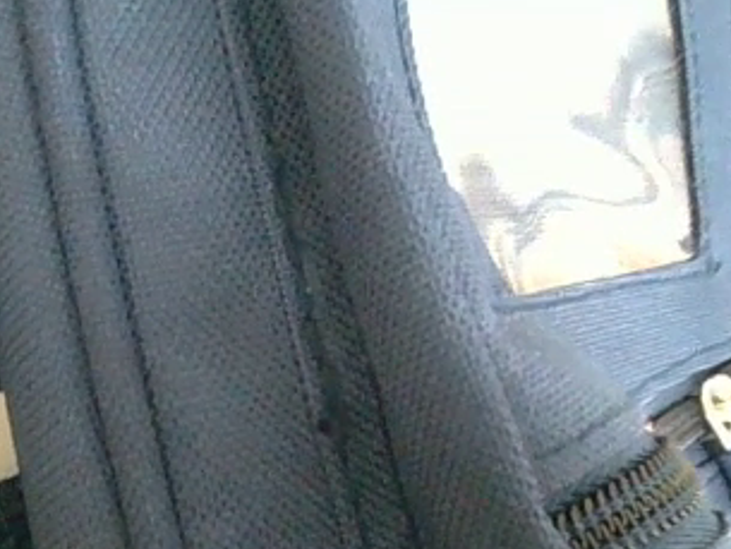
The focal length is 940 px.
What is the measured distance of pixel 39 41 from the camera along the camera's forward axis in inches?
3.31

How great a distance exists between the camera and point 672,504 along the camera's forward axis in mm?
99

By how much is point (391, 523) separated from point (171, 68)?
4.8 centimetres

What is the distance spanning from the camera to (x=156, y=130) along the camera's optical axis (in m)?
0.088

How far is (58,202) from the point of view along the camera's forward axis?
0.277 ft

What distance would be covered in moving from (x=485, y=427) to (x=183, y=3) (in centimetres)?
4.9

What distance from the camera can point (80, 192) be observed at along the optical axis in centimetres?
8.4

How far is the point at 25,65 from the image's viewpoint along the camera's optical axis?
0.084 meters

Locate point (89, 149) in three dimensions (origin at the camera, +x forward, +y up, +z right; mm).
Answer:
(85, 11, -25)

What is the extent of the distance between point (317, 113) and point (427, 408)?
0.096 ft

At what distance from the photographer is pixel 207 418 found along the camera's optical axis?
8.7 cm

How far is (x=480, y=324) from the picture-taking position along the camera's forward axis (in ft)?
0.292

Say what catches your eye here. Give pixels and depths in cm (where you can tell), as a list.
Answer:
- clear window pocket (547, 49)
- backpack (260, 408): 8.8 cm

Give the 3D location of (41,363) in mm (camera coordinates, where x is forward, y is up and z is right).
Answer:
(83, -8, -30)
